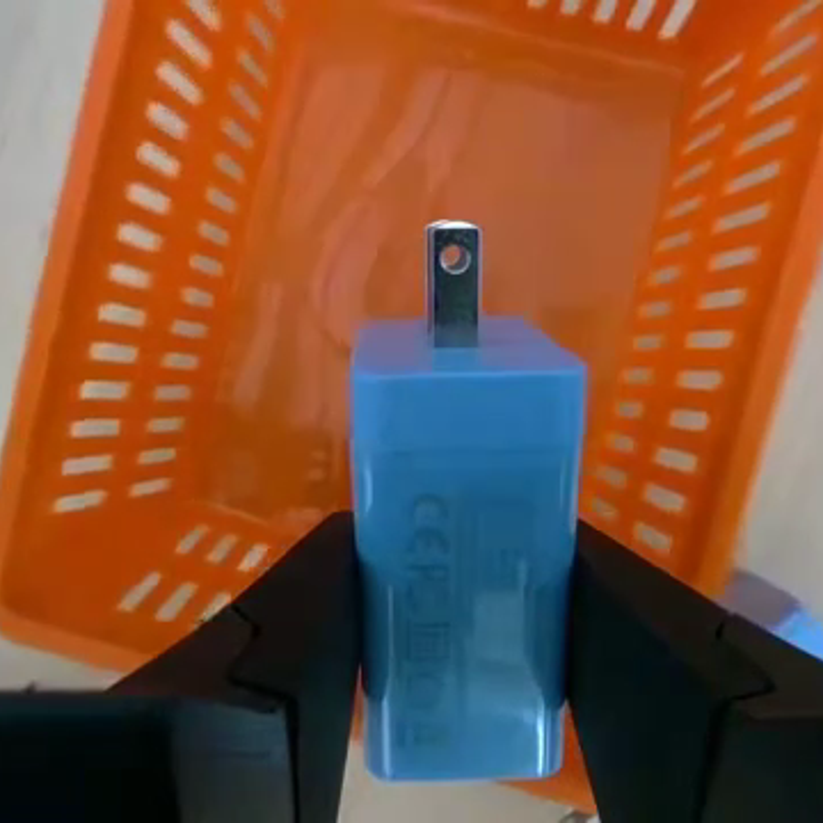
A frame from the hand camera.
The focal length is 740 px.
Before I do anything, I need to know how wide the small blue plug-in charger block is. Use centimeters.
2.5 cm

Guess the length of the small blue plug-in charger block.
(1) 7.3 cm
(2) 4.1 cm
1

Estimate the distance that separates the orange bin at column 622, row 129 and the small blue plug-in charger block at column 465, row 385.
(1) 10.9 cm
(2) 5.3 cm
1

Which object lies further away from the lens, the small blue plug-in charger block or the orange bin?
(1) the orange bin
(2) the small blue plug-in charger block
1

